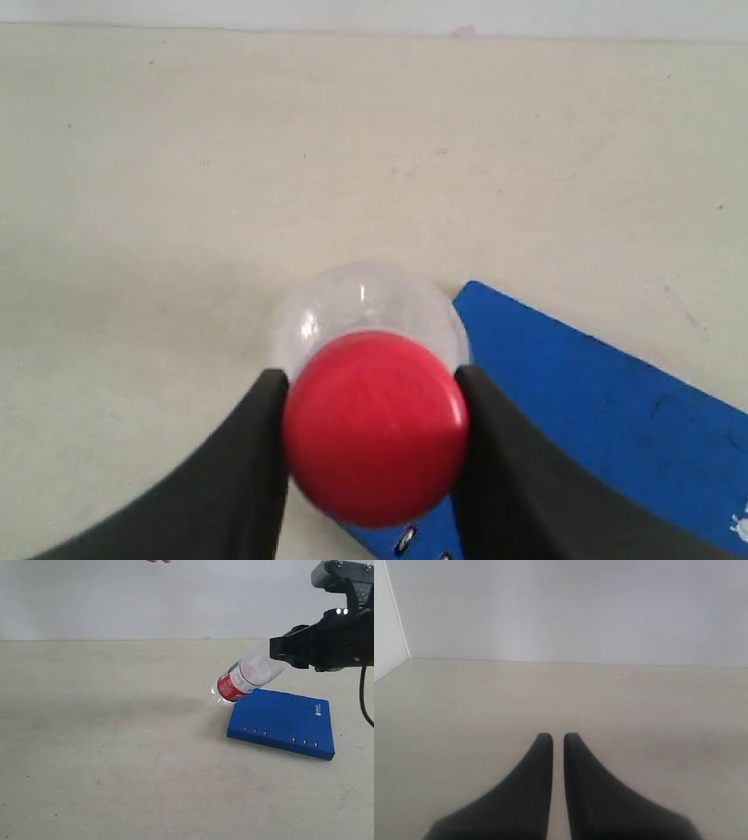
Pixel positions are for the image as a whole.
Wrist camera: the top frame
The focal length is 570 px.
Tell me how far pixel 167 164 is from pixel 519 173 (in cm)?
28.6

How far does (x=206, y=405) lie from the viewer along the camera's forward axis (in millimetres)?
353

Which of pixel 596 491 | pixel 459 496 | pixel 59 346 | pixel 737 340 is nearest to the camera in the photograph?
pixel 596 491

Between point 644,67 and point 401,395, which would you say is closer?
point 401,395

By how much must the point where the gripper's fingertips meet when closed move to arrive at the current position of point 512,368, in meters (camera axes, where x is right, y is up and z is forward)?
(0.076, -0.029, 0.190)

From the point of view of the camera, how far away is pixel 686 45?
42.5 centimetres

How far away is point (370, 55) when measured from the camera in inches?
19.81

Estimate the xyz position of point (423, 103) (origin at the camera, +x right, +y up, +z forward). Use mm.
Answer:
(40, 120, 455)

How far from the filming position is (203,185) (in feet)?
1.507

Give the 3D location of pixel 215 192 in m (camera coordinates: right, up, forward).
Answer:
(-0.123, 0.048, 0.452)

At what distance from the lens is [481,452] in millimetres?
92

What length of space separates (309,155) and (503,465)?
0.390 meters

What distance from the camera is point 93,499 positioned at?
33.6 centimetres

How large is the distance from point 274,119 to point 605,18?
0.268m

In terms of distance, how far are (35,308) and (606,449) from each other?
393mm

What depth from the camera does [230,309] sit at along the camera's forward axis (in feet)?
1.273

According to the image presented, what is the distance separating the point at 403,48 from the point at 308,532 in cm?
38.3

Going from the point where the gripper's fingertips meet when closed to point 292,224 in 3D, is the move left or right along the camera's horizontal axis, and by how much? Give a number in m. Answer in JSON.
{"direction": "left", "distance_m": 0.057}

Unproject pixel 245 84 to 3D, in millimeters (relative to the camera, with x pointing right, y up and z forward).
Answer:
(-114, 153, 520)

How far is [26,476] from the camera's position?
1.165 feet

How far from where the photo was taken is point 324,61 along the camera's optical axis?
0.513 m

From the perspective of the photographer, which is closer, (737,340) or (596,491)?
(596,491)

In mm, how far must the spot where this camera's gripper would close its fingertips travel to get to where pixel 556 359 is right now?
212

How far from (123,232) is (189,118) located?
0.124m

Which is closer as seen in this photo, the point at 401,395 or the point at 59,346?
the point at 401,395

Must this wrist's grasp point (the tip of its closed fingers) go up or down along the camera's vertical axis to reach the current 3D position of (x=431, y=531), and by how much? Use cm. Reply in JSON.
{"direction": "down", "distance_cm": 9.9}

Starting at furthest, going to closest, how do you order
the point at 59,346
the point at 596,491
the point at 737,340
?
the point at 59,346 > the point at 737,340 > the point at 596,491
